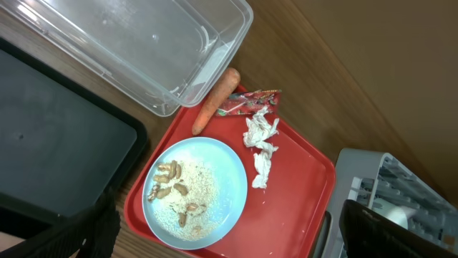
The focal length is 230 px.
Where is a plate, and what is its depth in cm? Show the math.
Pixel: (214, 161)
Edge pixels: (142, 193), (246, 193)
Size in the image = 246 - 142 = 104 px
Real size ~ 18.0 cm
Distance from the camera = focal length * real size / size in the image = 230 * 18.0 / 104 = 39.8 cm
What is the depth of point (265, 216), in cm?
47.1
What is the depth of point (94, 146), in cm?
32.9
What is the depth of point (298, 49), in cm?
53.0
